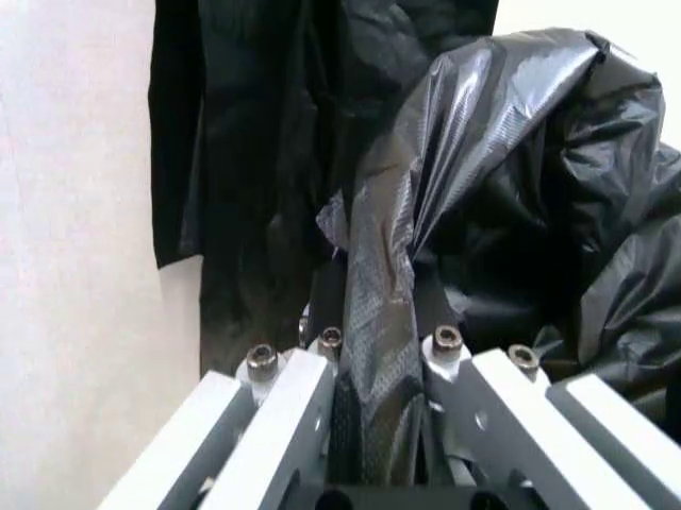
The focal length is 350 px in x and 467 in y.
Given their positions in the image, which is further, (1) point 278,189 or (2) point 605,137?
(1) point 278,189

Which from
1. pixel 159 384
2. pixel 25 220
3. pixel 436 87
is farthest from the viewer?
pixel 159 384

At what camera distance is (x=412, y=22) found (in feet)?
1.047

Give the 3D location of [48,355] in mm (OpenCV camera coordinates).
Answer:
(-245, 61, 286)

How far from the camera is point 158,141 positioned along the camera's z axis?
26.9 centimetres

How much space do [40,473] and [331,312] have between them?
36.2 centimetres

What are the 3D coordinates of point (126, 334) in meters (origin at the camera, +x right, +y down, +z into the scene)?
(-0.195, 0.052, 0.313)

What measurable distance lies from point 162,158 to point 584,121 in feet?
0.905

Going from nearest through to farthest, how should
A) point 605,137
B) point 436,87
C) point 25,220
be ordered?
point 436,87, point 605,137, point 25,220

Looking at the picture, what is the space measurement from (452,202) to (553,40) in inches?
2.94

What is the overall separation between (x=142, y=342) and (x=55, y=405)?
0.254 feet

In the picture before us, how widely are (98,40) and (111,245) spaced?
12.0cm

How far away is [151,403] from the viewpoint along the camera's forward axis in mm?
343

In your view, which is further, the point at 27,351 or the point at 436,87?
the point at 27,351

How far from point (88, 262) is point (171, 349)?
95 millimetres

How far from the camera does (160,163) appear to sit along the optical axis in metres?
0.272

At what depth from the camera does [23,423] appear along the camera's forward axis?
0.955 ft

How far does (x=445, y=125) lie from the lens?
0.111m

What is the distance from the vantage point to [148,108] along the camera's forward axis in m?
0.275

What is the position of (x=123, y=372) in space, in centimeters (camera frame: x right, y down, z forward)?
(-20.3, 8.1, 32.1)

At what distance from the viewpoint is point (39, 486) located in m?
0.311

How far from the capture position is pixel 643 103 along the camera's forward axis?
15.2 cm

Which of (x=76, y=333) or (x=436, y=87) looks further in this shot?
(x=76, y=333)
